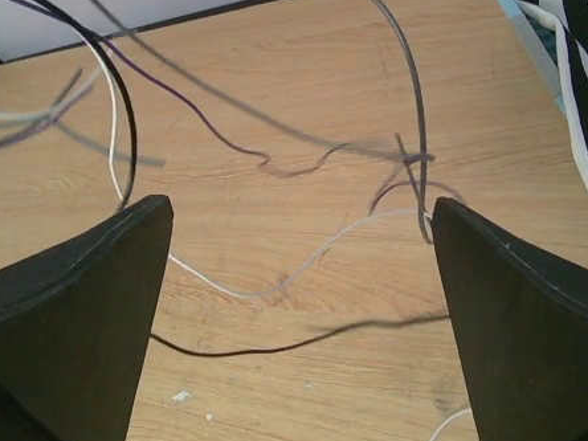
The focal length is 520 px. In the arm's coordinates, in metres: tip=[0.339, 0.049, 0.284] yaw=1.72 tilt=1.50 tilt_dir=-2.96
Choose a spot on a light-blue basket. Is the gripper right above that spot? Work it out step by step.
Light-blue basket: at (539, 40)
Spot straight below the gripper: (493, 381)
Gap right in the image: about 0.089 m
Gap up in the image: about 0.200 m
Image right, in the arm's axes = (cos(yaw), sin(yaw)) = (cos(1.72), sin(1.72)) = (-0.149, 0.989)
Image up, in the arm's axes = (-sin(yaw), cos(yaw)) = (-0.989, -0.149)
Move = gap right * image right + gap up * image up = 0.089 * (-0.149, 0.989) + 0.200 * (-0.989, -0.149) = (-0.211, 0.058) m
Target = tip + move = (0.339, 0.049) + (-0.211, 0.058) = (0.128, 0.107) m
Length of the move = sqrt((-0.211)^2 + 0.058^2) = 0.219 m
Lined up (within 0.02 m)? 0.219 >= 0.02, so no
